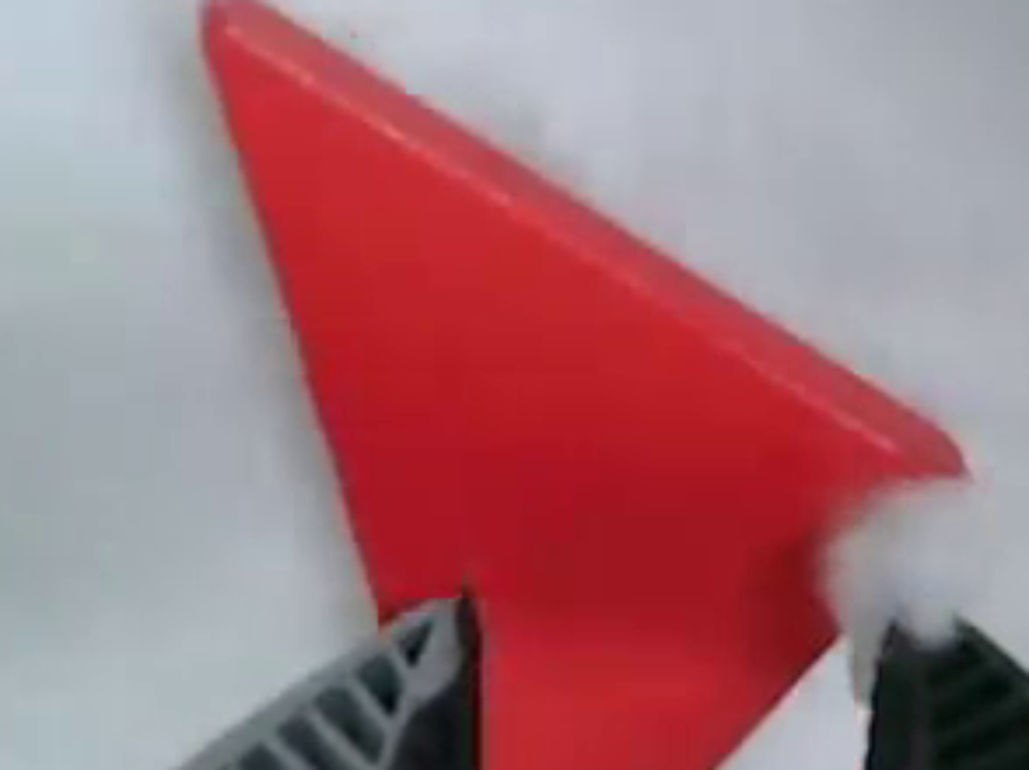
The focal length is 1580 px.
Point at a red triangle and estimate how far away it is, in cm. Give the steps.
Pixel: (568, 435)
Endpoints: (345, 495), (806, 349)
Size in pixels = √((806 − 345)² + (495 − 349)²) = 484 px
True size ≈ 3.8 cm
Distance = focal length × true size / size in pixels = 1580 × 3.8 / 484 = 12.4 cm
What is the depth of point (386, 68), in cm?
11.8
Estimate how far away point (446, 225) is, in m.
0.114
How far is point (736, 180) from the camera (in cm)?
12.2
